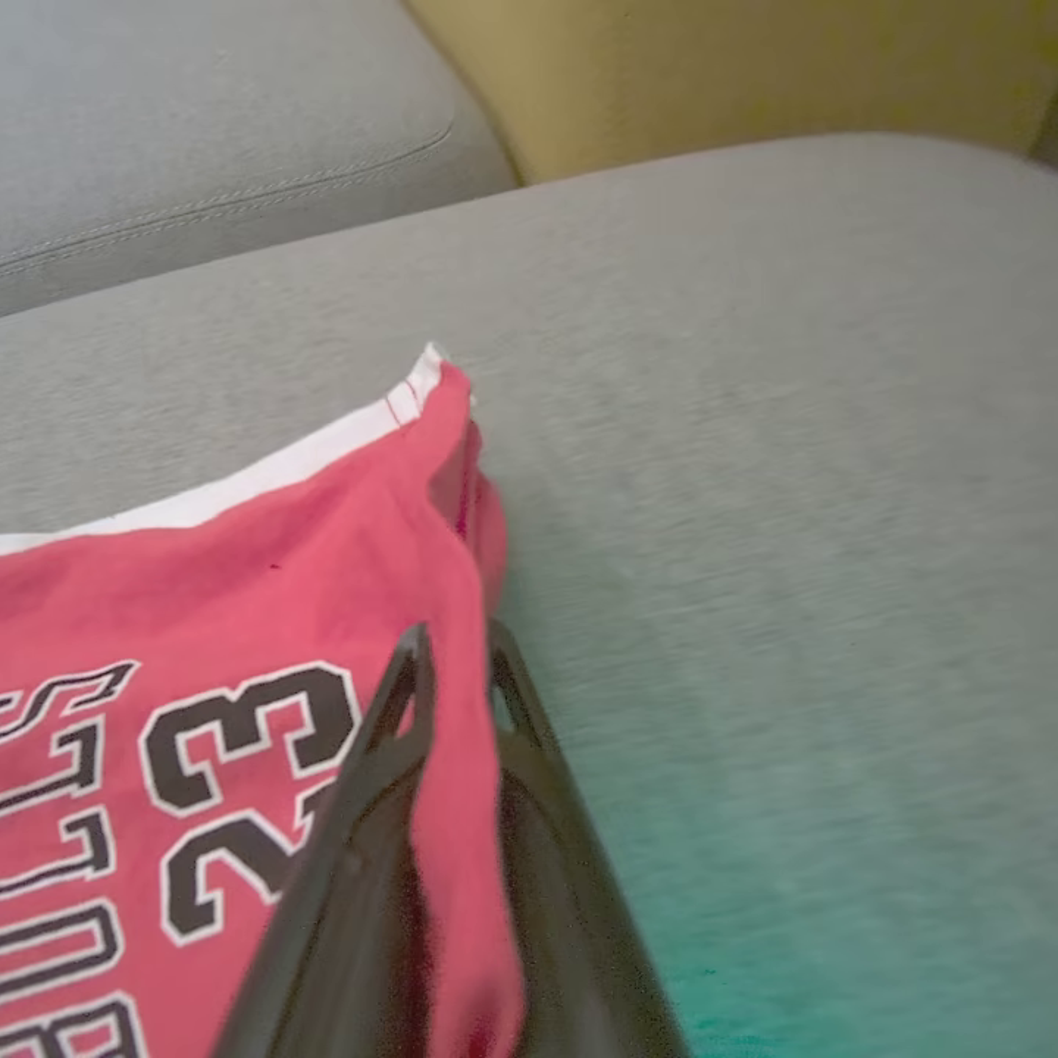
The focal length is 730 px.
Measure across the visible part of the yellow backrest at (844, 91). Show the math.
Real size ≈ 33.7 cm
Edge pixels: (475, 91), (1052, 91)
Apparent size = 1052 - 475 = 577 px
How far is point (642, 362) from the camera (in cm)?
19.3
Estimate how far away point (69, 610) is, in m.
0.136
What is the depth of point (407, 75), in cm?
45.7
